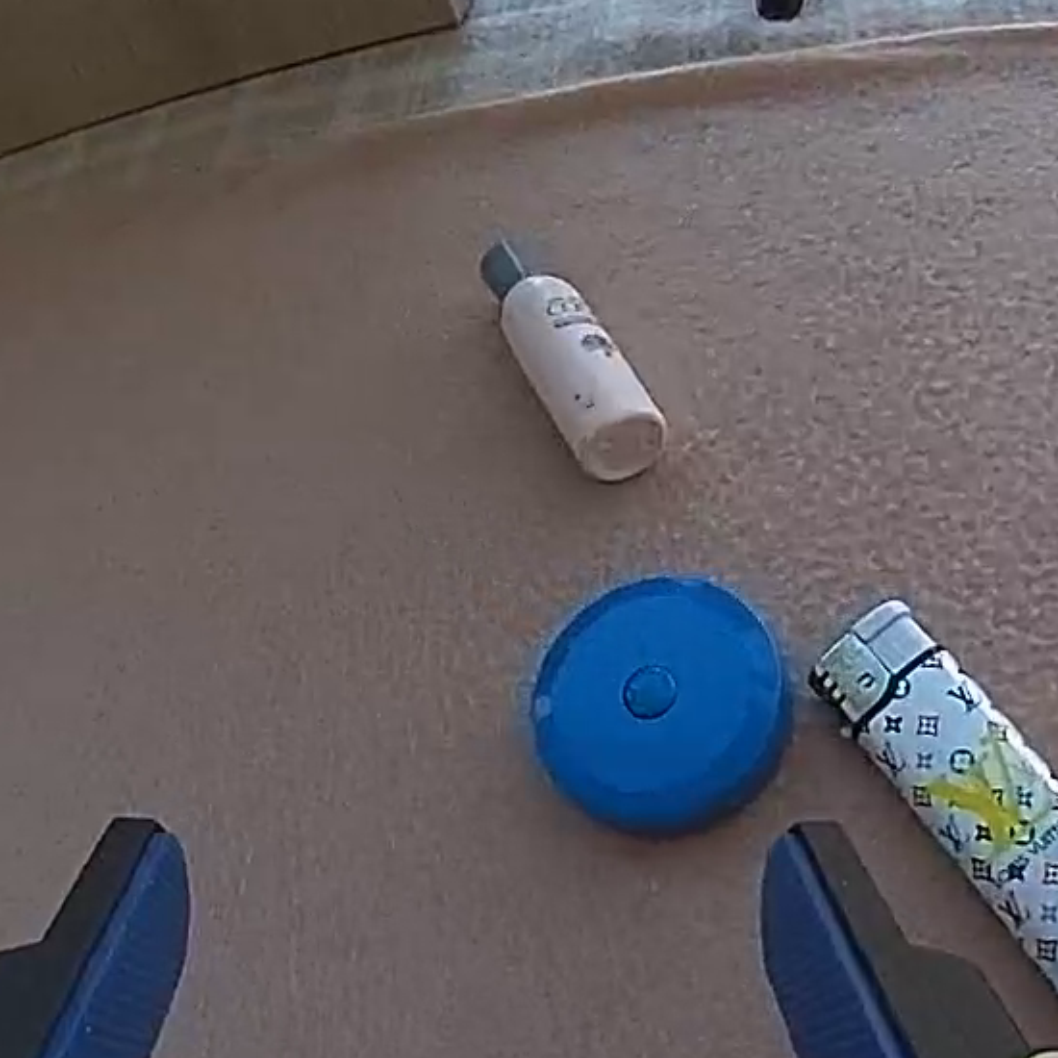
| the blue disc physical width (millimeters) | 50 |
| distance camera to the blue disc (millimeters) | 215 |
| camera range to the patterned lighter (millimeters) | 195 |
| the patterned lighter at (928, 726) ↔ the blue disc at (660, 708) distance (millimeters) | 49 |
